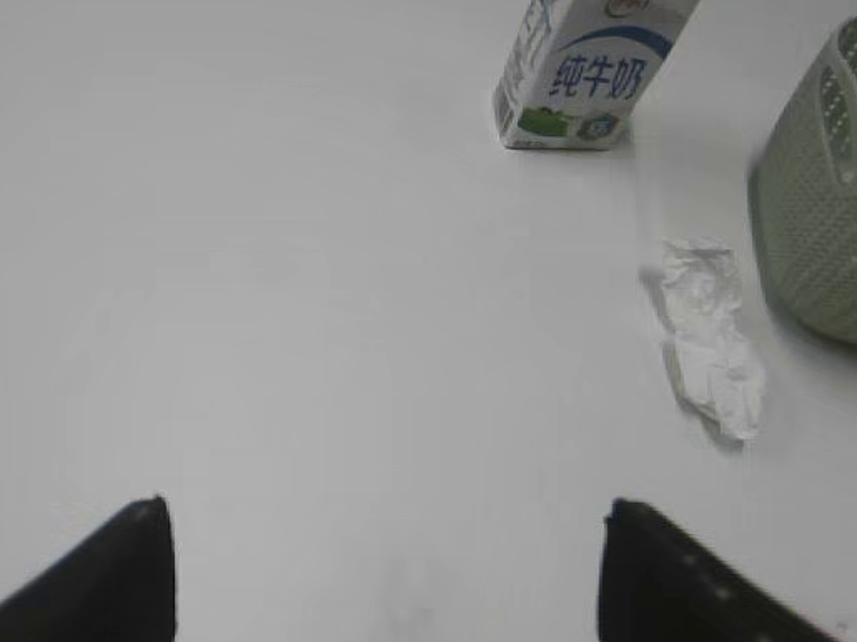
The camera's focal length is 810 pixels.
Moving straight along its axis, the tool tip reaches the level of the loose wad after 0.273m.
The lateral correction needed for the loose wad is to the right.
The horizontal and vertical correction to target the carton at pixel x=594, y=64 is 0.105m right and 0.061m up.
Ignoring sideways offset, the carton is ahead of the fingertips along the approach axis by 0.329m.
